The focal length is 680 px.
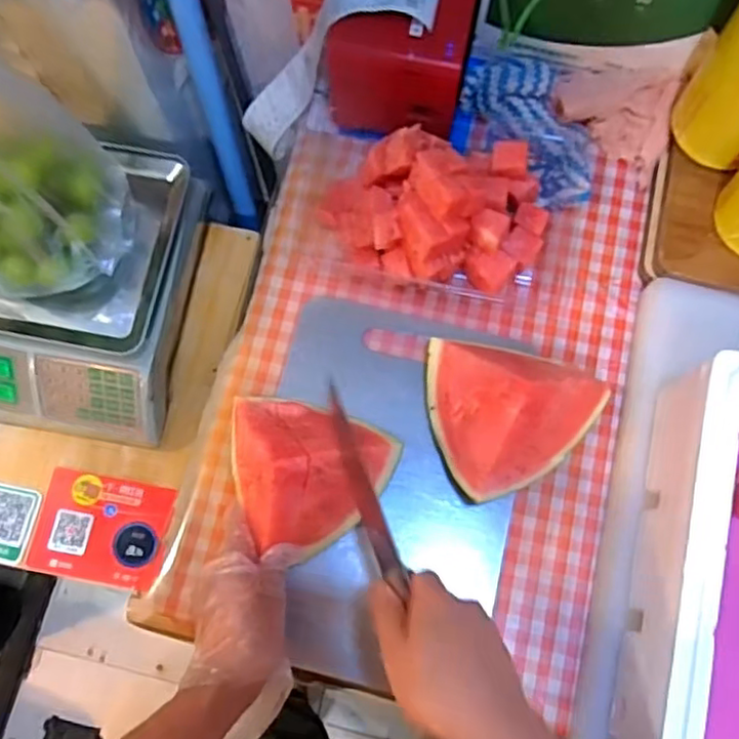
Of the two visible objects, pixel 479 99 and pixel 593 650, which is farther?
pixel 479 99

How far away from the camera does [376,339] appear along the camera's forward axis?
66.4cm

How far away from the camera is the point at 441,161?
62.2cm

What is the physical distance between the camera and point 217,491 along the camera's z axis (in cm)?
61.1

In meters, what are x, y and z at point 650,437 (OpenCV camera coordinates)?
(0.251, 0.062, 0.602)

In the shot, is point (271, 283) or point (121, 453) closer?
point (271, 283)

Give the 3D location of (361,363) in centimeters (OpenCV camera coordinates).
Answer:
(-0.8, -0.4, 65.7)

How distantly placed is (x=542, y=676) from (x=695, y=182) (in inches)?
19.26

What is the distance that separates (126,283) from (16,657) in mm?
999

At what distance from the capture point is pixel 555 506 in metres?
0.610

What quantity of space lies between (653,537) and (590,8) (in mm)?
496

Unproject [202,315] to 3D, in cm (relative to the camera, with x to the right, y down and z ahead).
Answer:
(-21.2, -6.7, 86.5)

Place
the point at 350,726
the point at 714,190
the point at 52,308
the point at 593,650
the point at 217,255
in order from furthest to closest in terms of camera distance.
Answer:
1. the point at 350,726
2. the point at 217,255
3. the point at 52,308
4. the point at 714,190
5. the point at 593,650

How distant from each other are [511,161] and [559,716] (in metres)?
0.500

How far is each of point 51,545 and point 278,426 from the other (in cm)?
39.5

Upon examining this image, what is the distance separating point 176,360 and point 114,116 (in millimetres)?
295

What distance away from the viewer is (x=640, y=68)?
0.716 metres

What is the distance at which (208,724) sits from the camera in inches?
17.35

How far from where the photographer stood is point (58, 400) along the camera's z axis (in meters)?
0.770

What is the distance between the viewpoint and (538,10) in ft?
2.230

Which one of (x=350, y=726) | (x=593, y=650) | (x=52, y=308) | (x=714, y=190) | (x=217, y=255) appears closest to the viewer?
(x=593, y=650)

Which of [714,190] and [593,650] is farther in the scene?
[714,190]

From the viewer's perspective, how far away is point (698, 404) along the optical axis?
517 mm
